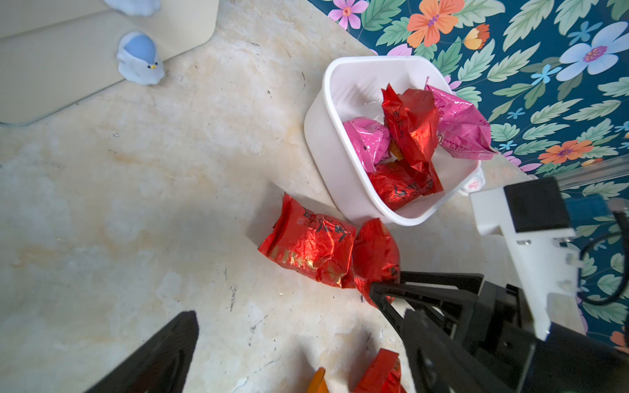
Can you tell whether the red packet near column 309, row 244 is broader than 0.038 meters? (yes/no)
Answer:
yes
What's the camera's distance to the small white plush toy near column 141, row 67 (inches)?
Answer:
approximately 6.1 inches
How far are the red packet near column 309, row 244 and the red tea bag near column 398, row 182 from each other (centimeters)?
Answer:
approximately 13.1 centimeters
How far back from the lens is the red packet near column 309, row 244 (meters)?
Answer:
approximately 0.177 meters
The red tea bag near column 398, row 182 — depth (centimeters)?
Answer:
approximately 24.3 centimeters
